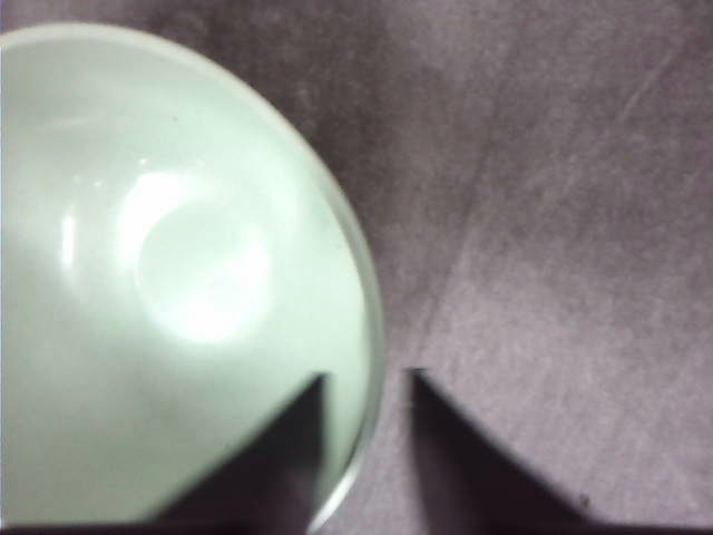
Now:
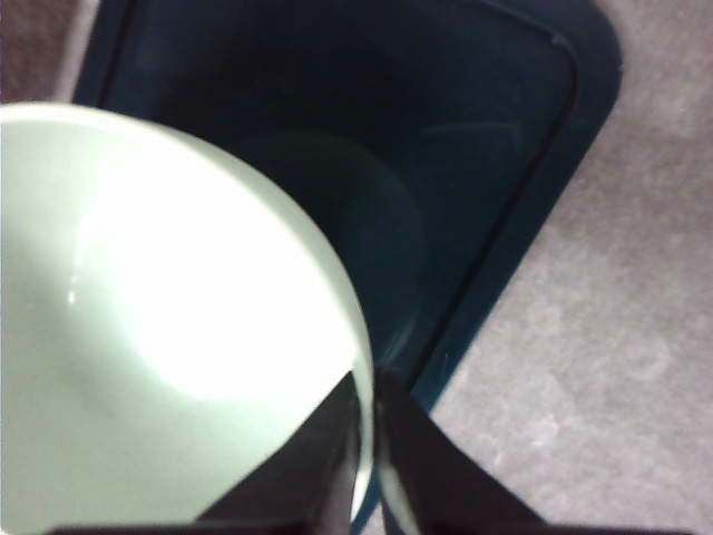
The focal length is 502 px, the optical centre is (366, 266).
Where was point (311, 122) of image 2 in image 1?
out of view
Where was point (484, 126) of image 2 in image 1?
out of view
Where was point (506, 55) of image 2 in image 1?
out of view
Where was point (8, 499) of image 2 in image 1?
out of view
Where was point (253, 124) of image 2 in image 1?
out of view
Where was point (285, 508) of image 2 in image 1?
on the gripper
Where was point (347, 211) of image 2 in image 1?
out of view
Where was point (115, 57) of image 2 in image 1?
out of view
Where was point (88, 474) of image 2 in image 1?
out of view
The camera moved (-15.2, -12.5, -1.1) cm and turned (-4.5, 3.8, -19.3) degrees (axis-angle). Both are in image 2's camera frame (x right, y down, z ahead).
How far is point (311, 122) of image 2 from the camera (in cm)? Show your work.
In image 1: out of view, so can't triangulate
Depth by eye ~ 16.4 cm
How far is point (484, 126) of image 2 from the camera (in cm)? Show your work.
In image 1: out of view, so can't triangulate
Depth by eye ~ 15.4 cm
